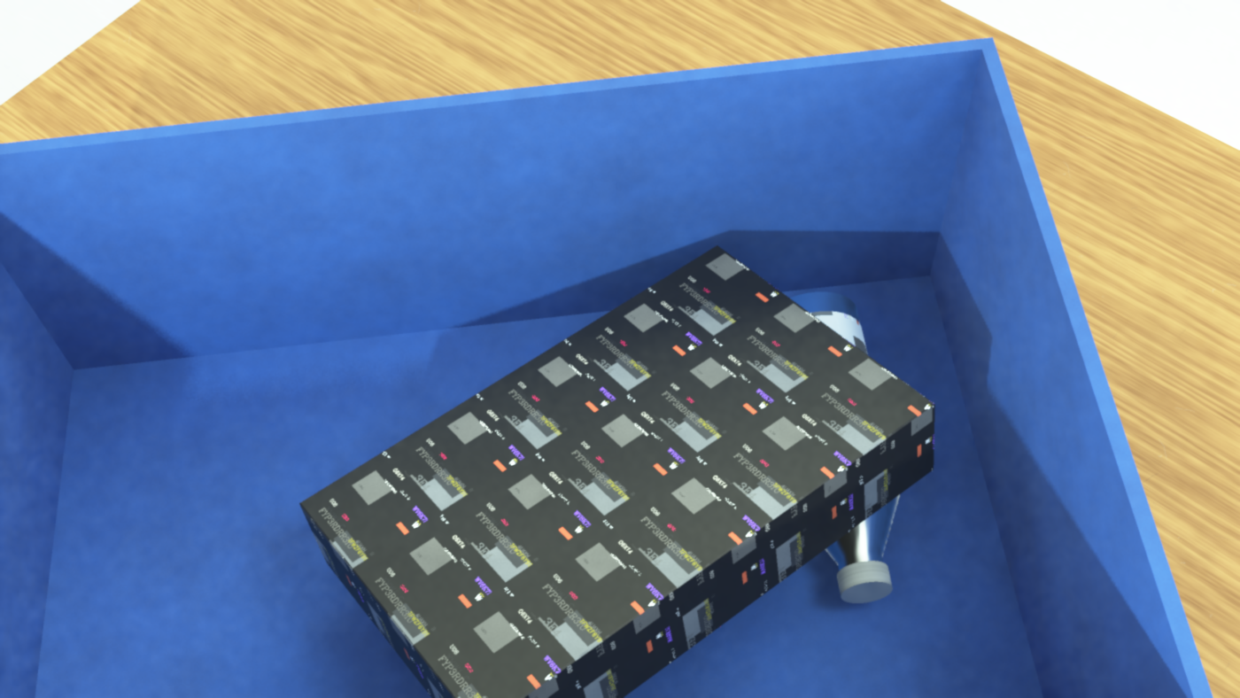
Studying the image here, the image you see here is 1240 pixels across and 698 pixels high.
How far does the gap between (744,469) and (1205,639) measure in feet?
0.994

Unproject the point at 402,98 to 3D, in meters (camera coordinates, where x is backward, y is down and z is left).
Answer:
(-1.113, -0.190, 0.165)

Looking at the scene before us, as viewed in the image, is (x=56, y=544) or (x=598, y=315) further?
(x=598, y=315)

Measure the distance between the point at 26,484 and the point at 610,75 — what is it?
51.1 cm

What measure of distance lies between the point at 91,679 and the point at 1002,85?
62.7 centimetres

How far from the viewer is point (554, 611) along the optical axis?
0.737 meters

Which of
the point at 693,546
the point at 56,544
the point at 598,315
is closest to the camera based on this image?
the point at 693,546

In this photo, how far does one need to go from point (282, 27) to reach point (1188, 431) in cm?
73.6

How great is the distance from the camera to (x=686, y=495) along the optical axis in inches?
30.65

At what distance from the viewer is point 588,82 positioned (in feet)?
2.680

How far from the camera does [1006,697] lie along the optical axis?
33.03 inches

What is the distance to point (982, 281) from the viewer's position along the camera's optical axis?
869 mm

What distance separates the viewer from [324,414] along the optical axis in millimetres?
962

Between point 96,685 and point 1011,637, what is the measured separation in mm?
540

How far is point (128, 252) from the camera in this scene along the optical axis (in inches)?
35.06

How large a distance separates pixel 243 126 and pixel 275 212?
0.245 ft

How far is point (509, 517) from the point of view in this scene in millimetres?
784

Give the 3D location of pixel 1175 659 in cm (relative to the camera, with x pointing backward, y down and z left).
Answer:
(-62.9, 13.3, -23.9)

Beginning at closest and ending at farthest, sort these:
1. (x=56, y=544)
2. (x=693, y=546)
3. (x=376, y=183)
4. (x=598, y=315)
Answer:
(x=693, y=546), (x=376, y=183), (x=56, y=544), (x=598, y=315)

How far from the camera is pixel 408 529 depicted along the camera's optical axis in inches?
31.04

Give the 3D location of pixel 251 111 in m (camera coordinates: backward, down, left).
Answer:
(-1.113, -0.181, 0.280)
